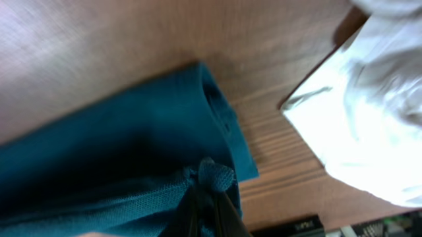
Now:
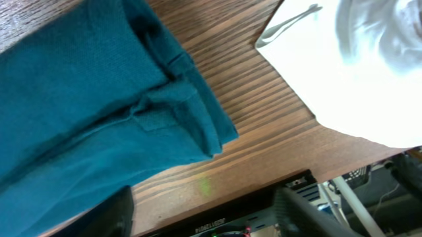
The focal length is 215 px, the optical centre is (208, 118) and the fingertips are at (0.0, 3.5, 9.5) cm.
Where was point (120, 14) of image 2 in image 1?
[200, 85]
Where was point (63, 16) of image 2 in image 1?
[159, 77]
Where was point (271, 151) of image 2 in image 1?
[284, 192]
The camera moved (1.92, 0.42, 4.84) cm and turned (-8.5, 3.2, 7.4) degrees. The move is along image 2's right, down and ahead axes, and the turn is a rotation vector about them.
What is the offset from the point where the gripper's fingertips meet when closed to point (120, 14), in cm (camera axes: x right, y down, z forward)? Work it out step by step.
Same point in image 1: (200, 85)
Lens distortion: small
With the camera's turn undone = (200, 85) rotated by (8.5, -3.2, -7.4) degrees = (181, 53)
Disparity in x = 181 - 120 = 61 px
Pixels from centre = 181 - 208 = -27 px
Depth = (focal length * move right - pixels from centre * move ahead) / disparity = (215 * 1.92 - (-27) * 4.84) / 61 = (412.8 - (-130.68)) / 61 = 543.48 / 61 = 8.9 cm
Right of the camera = (x - centre x) * depth / focal length = (120 - 208) * 8.9 / 215 = -3.6 cm
Down from the camera = (y - centre y) * depth / focal length = (14 - 118) * 8.9 / 215 = -4.3 cm
Offset = (right, down, depth) - fingertips = (-3.6, -4.3, 8.9) - (0.0, 3.5, 9.5) = (-3.6, -7.8, -0.6) cm
Would closing now pinch that exact spot? no
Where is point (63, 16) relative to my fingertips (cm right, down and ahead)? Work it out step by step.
Same point in image 1: (159, 77)
Lens distortion: small
With the camera's turn undone = (159, 77) rotated by (8.5, -3.2, -7.4) degrees = (137, 50)
Disparity in x = 137 - 63 = 74 px
Pixels from centre = 137 - 208 = -71 px
Depth = (focal length * move right - pixels from centre * move ahead) / disparity = (215 * 1.92 - (-71) * 4.84) / 74 = (412.8 - (-343.64)) / 74 = 756.44 / 74 = 10.2 cm
Right of the camera = (x - centre x) * depth / focal length = (63 - 208) * 10.2 / 215 = -6.9 cm
Down from the camera = (y - centre y) * depth / focal length = (16 - 118) * 10.2 / 215 = -4.8 cm
Offset = (right, down, depth) - fingertips = (-6.9, -4.8, 10.2) - (0.0, 3.5, 9.5) = (-6.9, -8.3, 0.7) cm
Would closing now pinch that exact spot? no
